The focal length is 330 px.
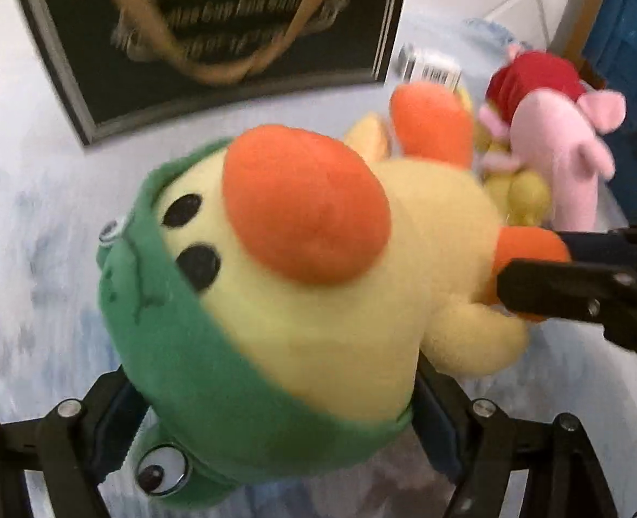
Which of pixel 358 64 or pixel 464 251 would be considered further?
pixel 358 64

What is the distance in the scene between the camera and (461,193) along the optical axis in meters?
0.124

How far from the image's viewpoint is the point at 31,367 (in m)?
0.133

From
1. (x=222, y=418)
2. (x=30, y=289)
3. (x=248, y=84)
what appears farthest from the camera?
(x=248, y=84)

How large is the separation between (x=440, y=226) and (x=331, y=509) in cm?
13.7

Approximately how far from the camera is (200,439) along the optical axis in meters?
0.076

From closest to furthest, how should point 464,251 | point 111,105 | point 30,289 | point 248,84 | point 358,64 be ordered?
point 464,251 < point 30,289 < point 111,105 < point 248,84 < point 358,64

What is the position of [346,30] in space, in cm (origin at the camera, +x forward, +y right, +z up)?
(23.1, 3.0, 19.0)

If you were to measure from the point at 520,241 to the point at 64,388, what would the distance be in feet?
0.745

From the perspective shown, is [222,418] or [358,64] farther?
[358,64]

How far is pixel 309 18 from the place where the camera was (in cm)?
20.9

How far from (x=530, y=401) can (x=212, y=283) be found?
7.87 inches

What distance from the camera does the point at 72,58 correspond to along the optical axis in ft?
0.491

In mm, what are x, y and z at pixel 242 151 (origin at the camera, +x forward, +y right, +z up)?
(79, -19, 27)

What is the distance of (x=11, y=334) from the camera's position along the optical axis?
138 mm

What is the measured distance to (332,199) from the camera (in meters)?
0.075

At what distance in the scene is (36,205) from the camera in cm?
18.3

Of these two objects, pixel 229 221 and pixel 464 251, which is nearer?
pixel 229 221

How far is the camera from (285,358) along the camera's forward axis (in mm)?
76

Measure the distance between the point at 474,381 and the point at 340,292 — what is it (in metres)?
0.137

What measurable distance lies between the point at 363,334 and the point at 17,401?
7.80 inches

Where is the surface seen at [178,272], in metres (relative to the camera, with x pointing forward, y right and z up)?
(0.077, -0.034, -0.003)

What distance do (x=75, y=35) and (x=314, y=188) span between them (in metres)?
0.212
